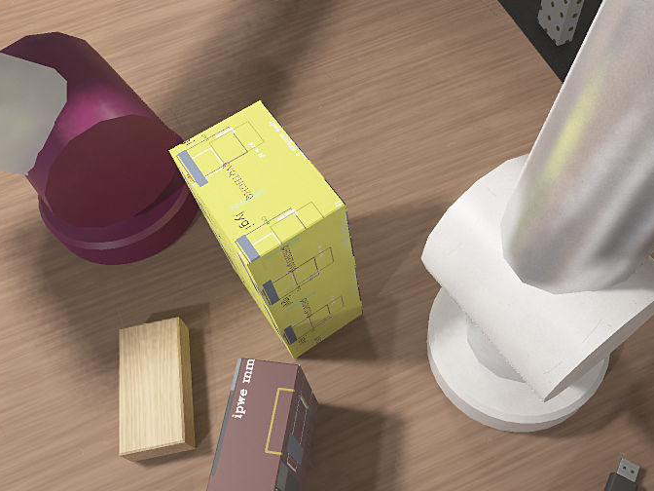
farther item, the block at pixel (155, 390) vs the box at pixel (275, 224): the block
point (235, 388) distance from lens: 372 mm
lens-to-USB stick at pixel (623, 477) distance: 397 mm
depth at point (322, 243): 361 mm
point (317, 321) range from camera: 443 mm
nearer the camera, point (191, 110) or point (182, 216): point (182, 216)
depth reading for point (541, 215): 277 mm
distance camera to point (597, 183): 243 mm
